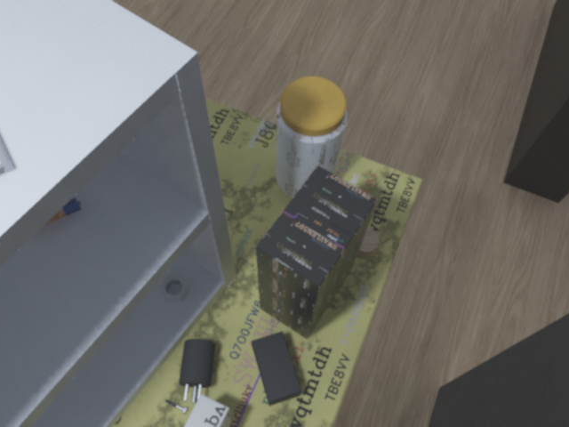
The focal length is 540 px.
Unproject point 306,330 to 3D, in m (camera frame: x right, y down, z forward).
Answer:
(0.022, 0.118, 0.546)

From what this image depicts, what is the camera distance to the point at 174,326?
0.561m

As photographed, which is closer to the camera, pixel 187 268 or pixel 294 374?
pixel 294 374

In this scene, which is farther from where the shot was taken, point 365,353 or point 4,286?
point 365,353

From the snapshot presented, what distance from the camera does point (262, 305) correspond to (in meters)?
0.570

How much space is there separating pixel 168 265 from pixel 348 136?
146.7 cm

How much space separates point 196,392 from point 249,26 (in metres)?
1.741

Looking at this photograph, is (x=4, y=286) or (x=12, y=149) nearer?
(x=12, y=149)

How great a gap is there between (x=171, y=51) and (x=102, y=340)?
22.0 centimetres

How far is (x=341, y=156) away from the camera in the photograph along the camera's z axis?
26.67 inches

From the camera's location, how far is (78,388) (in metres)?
0.532

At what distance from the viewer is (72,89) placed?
0.921 ft

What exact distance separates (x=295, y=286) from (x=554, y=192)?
4.924ft

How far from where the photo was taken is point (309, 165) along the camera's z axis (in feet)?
1.872

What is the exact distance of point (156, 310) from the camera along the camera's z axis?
0.568 meters

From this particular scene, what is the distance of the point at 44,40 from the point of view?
0.295 meters

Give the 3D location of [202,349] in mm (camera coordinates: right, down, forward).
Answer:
(-81, 133, 536)
